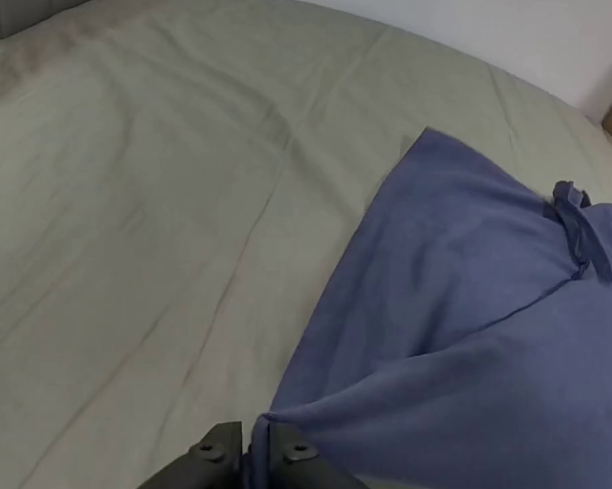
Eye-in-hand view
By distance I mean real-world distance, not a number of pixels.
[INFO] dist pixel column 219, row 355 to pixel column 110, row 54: 45.1 centimeters.
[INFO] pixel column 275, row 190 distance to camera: 30.9 centimeters.
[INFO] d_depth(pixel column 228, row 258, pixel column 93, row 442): 10.0 centimeters.
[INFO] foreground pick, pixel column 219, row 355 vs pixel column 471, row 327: Pixel column 219, row 355.
